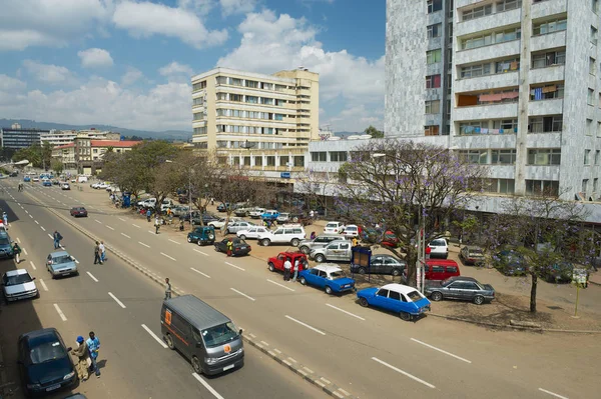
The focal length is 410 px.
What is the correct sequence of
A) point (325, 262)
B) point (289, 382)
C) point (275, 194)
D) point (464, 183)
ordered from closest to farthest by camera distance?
point (289, 382)
point (464, 183)
point (325, 262)
point (275, 194)

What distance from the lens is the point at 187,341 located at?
13430mm

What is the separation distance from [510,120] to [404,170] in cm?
1828

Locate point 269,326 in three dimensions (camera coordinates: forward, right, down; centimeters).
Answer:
(1709, -129, 536)

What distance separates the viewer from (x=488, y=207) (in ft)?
109

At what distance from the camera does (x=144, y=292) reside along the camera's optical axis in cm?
2138

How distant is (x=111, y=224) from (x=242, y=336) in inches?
1367

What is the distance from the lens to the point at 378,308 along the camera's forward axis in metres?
19.9

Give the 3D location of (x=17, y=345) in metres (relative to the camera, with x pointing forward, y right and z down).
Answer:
(14.38, -10.03, 5.18)

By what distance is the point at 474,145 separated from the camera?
119 ft

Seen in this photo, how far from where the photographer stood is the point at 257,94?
7375cm

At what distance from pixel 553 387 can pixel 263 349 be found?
939cm

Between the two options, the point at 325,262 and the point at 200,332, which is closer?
the point at 200,332

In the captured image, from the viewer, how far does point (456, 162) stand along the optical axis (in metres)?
26.8

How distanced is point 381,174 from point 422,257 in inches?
222

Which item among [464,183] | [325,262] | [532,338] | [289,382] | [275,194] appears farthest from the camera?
[275,194]

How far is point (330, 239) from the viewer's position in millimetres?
32219

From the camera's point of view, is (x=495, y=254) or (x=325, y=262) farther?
(x=325, y=262)

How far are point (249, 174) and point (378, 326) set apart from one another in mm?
38328

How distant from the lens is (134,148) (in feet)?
188

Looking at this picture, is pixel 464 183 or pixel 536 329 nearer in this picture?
pixel 536 329

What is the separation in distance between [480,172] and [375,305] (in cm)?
1581

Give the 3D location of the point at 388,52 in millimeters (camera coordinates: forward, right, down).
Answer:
(45688, 9870, -16582)
